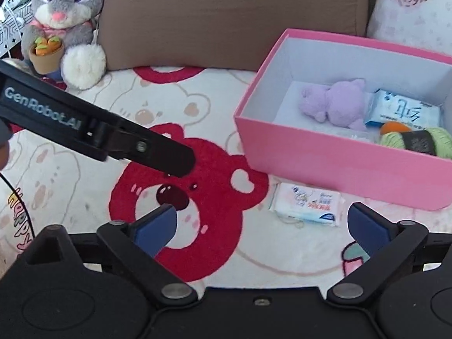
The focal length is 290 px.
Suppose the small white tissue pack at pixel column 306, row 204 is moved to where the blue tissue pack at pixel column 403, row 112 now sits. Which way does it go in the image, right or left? right
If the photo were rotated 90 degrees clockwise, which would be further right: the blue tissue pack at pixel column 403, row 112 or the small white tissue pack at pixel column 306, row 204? the blue tissue pack
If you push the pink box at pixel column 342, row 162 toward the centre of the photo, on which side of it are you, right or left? right
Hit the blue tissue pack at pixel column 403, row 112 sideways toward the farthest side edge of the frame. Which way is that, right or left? left
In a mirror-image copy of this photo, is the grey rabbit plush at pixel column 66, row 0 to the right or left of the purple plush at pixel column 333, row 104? right
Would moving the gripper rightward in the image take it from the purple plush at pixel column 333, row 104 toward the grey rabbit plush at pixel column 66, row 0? no
